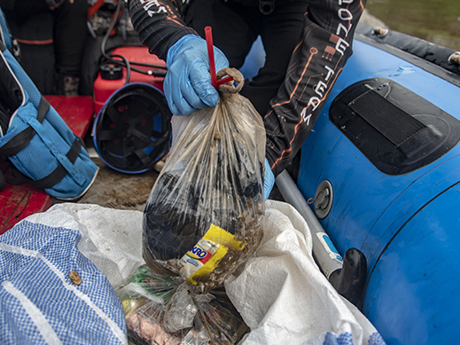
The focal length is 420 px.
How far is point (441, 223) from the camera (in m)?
0.586
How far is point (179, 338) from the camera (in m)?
0.640
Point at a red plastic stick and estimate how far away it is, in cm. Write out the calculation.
Position in the image: (211, 56)
Edges: (207, 27), (214, 87)
Apparent size = √((214 − 207)² + (87 − 27)²) = 60 px
Real size ≈ 9.1 cm
Distance = focal length × real size / apparent size = 420 × 9.1 / 60 = 63.7 cm
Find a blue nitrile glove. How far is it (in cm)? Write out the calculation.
Position in the image: (191, 75)
Edges: (185, 114), (196, 35)
Apparent size = √((196 − 185)² + (114 − 35)²) = 80 px
Real size ≈ 13.3 cm
Distance = focal length × real size / apparent size = 420 × 13.3 / 80 = 69.8 cm
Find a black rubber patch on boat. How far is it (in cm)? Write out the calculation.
Position in the image: (394, 126)
Edges: (332, 101), (451, 147)
Apparent size = √((451 − 332)² + (147 − 101)²) = 128 px
Real size ≈ 23.0 cm
Distance = focal length × real size / apparent size = 420 × 23.0 / 128 = 75.5 cm
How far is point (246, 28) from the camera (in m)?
1.055
